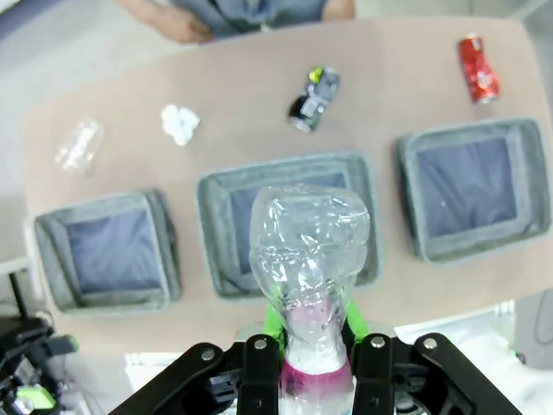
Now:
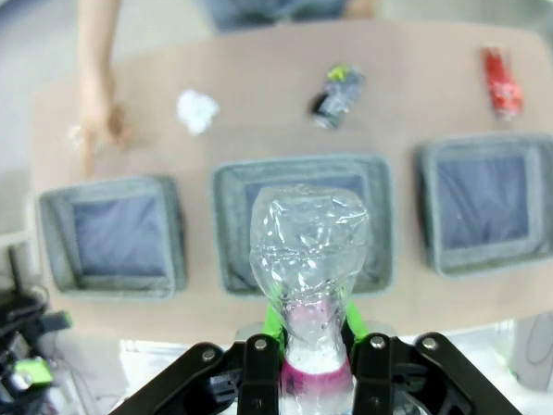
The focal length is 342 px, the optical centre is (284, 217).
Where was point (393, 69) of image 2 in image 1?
[365, 65]
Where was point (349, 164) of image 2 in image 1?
[329, 162]
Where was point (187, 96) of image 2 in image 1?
[169, 110]
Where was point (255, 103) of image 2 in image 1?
[233, 111]
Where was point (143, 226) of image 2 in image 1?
[135, 241]
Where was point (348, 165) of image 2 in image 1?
[329, 163]
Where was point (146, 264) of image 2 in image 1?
[141, 277]
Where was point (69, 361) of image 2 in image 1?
[80, 383]
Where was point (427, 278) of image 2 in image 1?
[414, 267]
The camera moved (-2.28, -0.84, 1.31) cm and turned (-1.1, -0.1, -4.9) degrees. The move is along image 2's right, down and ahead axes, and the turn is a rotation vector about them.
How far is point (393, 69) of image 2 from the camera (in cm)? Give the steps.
Match in image 1: (365, 65)
Lens distortion: too large to triangulate
Depth by eye ≈ 55.7 cm
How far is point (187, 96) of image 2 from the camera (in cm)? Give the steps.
Match in image 1: (169, 110)
Lens distortion: too large to triangulate
Depth by eye ≈ 54.3 cm
